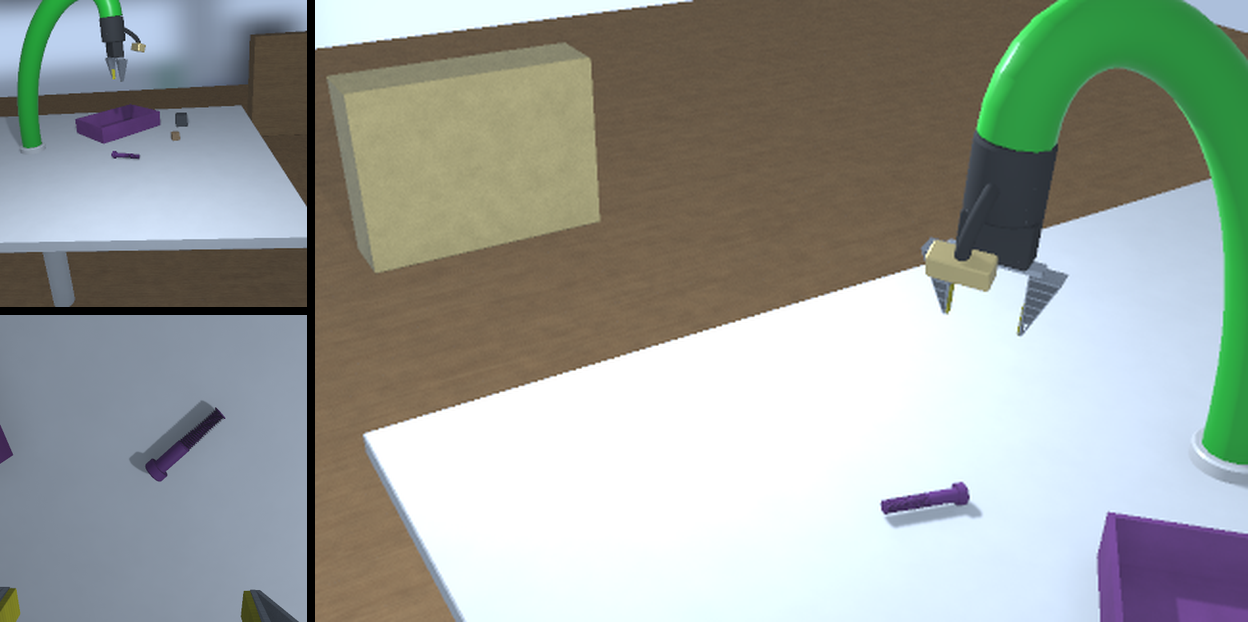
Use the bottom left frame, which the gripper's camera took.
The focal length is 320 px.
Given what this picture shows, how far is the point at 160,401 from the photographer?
0.325 meters

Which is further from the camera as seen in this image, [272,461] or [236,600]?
[236,600]

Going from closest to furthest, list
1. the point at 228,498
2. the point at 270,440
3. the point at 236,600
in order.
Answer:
the point at 270,440, the point at 228,498, the point at 236,600

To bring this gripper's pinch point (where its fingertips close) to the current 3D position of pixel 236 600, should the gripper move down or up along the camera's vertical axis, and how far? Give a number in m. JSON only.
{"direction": "down", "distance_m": 0.130}

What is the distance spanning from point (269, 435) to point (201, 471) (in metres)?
0.082

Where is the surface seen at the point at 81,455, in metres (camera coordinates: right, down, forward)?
(-0.077, -0.014, 0.344)

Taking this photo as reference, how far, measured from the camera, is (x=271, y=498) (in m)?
0.359

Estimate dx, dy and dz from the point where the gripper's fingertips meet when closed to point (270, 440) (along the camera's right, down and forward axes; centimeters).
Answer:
(13.3, -7.1, 24.1)

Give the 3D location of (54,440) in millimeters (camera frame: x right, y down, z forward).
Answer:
(-104, -29, 339)

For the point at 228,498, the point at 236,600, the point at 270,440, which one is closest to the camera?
the point at 270,440

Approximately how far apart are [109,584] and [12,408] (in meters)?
0.236

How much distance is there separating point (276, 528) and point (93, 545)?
0.218 metres

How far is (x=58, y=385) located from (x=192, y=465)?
16.2 centimetres

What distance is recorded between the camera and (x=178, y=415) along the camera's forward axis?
1.080 feet

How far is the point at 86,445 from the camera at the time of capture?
341 millimetres

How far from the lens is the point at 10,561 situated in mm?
389

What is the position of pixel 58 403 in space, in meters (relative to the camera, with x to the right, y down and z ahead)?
(-0.097, -0.066, 0.327)

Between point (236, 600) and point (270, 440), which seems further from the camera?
point (236, 600)

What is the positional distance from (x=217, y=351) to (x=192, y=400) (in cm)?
5.3

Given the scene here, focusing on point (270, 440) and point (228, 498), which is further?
point (228, 498)

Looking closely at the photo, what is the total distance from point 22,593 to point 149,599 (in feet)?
0.520

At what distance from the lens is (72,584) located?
399mm

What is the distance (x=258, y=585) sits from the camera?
1.309 feet

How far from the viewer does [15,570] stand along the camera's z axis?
1.289 ft

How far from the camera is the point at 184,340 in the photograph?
1.003 ft

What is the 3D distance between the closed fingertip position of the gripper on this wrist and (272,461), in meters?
0.288
